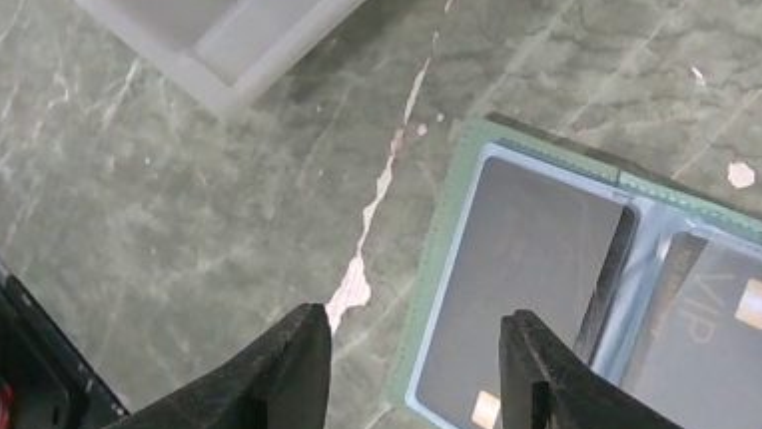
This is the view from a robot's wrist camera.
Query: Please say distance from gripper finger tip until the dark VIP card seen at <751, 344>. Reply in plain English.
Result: It measures 9.8 cm.
